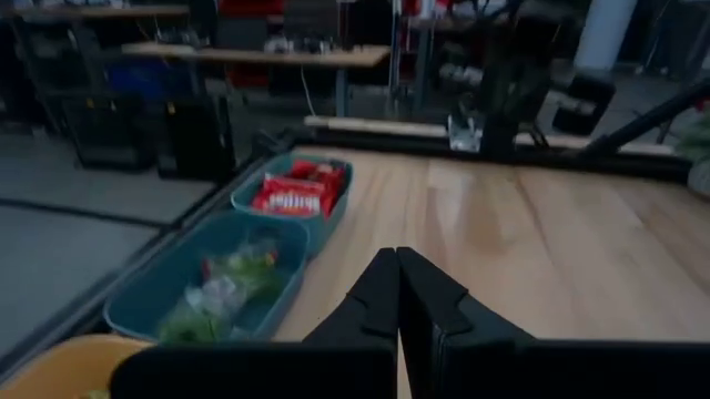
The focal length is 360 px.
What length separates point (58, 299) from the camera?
1.437 meters

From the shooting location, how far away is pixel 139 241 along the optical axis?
1.808 meters

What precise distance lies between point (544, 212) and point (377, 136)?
327mm

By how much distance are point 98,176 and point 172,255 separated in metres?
2.723

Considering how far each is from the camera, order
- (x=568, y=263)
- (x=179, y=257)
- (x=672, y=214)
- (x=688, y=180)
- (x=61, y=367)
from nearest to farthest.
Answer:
(x=61, y=367) → (x=179, y=257) → (x=568, y=263) → (x=672, y=214) → (x=688, y=180)

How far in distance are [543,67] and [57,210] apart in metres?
2.567

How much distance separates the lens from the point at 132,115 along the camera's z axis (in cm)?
243.4

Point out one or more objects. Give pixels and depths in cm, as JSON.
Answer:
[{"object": "benches", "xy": [255, 57], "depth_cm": 241.7}]

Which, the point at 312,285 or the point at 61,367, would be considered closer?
the point at 61,367

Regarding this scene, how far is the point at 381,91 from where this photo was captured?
3.205 meters

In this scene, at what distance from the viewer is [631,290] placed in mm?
348

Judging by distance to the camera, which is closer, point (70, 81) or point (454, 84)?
point (454, 84)

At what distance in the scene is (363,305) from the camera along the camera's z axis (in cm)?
6.9

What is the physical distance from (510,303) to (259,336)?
0.225 meters

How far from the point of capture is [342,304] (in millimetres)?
71

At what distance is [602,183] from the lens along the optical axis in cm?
55.9

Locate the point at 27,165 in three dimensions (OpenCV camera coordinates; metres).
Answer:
(-2.413, -0.275, 2.598)

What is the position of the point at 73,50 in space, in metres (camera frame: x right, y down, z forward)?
(-2.360, -1.272, 2.957)
